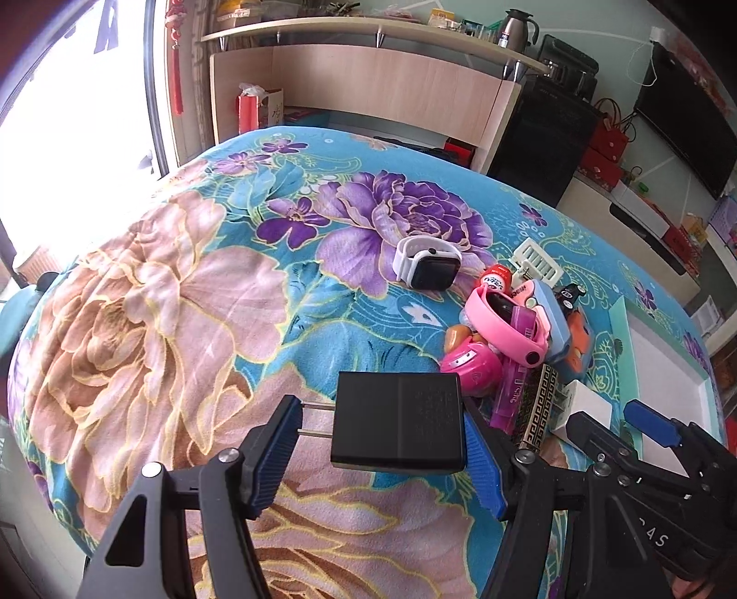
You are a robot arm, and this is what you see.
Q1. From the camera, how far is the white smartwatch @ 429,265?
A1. 20.1 cm

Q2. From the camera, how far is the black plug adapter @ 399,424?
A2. 10.1 cm

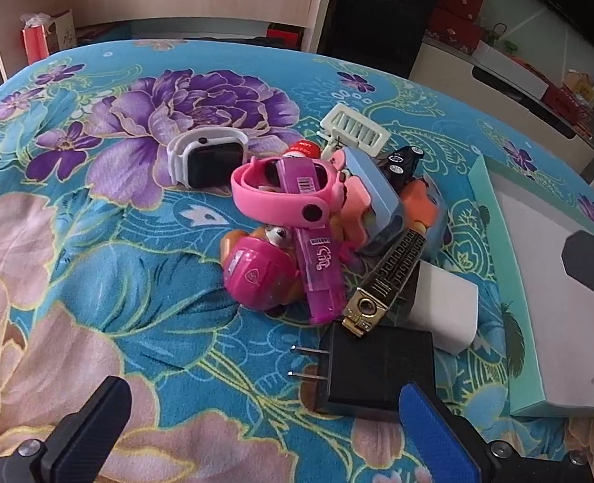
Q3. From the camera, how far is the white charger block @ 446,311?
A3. 15.6 cm

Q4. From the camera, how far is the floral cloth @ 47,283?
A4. 13.7 cm

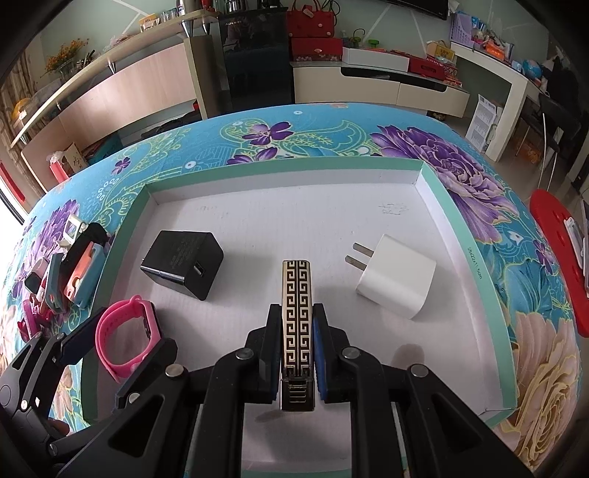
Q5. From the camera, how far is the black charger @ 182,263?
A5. 13.4 cm

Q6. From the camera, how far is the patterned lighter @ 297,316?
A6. 10.9 cm

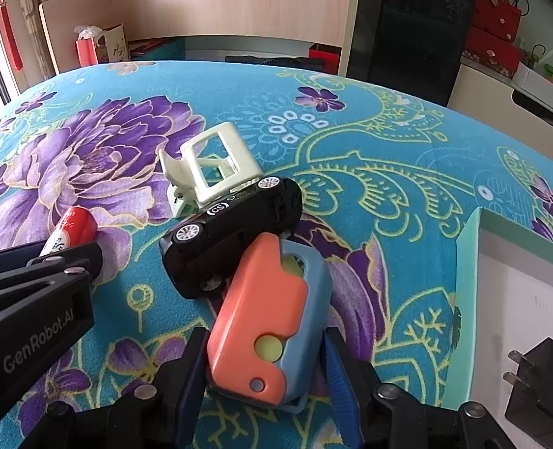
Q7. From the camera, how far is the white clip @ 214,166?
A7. 15.5 cm

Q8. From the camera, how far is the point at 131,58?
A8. 117.4 cm

